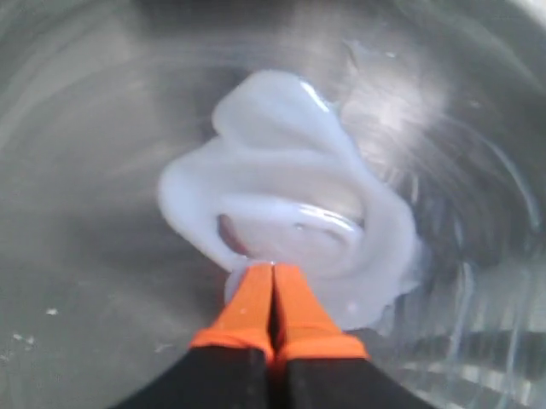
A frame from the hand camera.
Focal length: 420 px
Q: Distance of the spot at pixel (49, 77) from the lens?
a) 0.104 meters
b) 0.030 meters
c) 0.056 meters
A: a
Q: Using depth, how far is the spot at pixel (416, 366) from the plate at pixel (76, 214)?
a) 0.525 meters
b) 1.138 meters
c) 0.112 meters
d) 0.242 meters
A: c
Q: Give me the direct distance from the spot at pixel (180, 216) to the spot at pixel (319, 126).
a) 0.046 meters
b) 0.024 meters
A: a
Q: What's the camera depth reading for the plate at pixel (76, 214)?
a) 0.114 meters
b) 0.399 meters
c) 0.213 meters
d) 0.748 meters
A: a
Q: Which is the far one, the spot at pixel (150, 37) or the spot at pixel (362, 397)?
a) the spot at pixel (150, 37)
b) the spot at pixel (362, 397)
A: a
